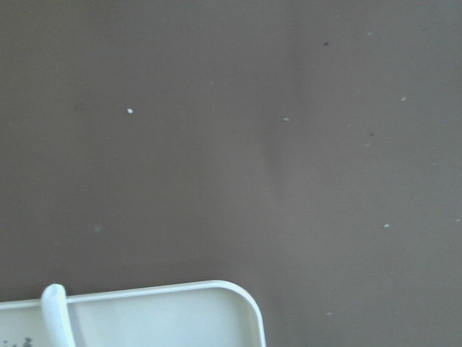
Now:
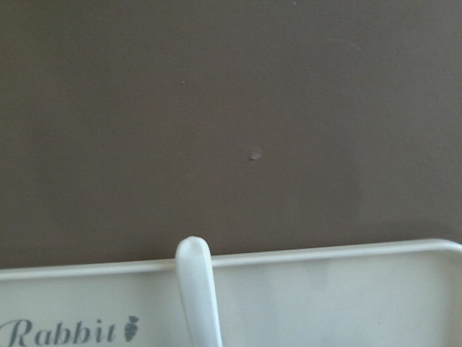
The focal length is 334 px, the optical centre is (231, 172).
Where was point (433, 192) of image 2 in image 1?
[212, 249]
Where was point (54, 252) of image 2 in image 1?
out of view
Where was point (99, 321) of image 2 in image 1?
[5, 342]
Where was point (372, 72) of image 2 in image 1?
[160, 178]
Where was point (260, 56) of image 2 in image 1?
[90, 171]
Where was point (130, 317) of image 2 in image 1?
[26, 338]
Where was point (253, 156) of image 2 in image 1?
[93, 231]
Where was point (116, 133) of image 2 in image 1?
[7, 219]
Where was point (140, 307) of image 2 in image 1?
[31, 331]
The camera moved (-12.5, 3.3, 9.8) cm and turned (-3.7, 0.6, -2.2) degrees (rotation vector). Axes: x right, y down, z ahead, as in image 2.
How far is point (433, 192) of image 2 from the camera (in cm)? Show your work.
In image 1: (212, 249)
Lens distortion: small
With the camera's turn undone = (212, 249) rotated by (3.7, -0.6, 2.2) degrees = (206, 226)
Parallax in x = 206 - 433 = -227 px
Pixels from centre = 206 - 231 = -25 px
Depth = (focal length · move right - pixels from centre · move ahead) / parallax = (334 · (-12.5) - (-25) · 9.8) / (-227) = (-4175 - (-245)) / (-227) = -3930 / (-227) = 17.3 cm
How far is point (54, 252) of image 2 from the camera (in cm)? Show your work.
In image 1: out of view, so can't triangulate
Depth by eye ≈ 18.2 cm
